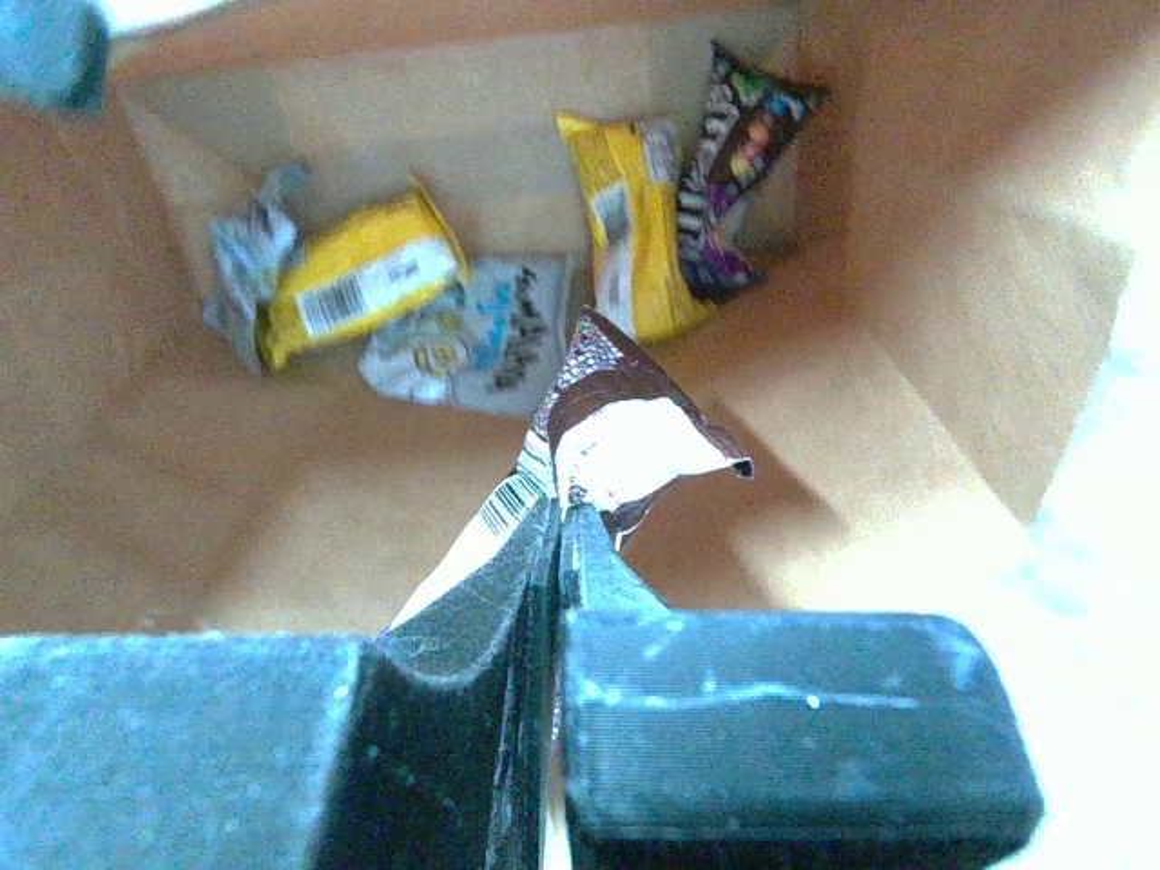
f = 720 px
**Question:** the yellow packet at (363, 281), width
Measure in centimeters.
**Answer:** Approximately 5.0 centimeters.

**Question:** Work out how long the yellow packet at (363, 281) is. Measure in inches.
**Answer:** It's 4.2 inches long.

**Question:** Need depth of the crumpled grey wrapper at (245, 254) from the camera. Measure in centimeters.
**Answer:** Estimated at 31.6 centimeters.

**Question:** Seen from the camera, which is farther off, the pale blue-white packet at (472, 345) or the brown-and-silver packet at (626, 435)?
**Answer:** I'd go with the pale blue-white packet.

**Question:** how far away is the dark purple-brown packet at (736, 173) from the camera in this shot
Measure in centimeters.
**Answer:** 31.4 centimeters.

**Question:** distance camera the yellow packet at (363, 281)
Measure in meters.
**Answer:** Its depth is about 0.339 meters.

